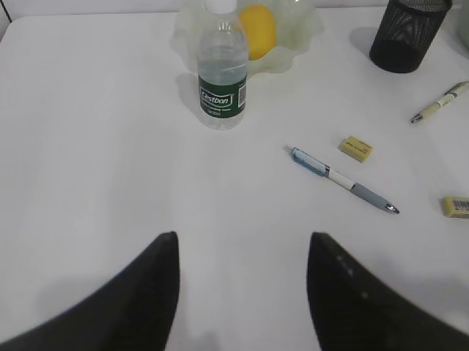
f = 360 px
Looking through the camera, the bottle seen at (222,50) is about 39 cm away.
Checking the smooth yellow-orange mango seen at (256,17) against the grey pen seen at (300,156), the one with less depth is the grey pen.
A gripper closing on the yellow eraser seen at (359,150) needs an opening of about 3 cm.
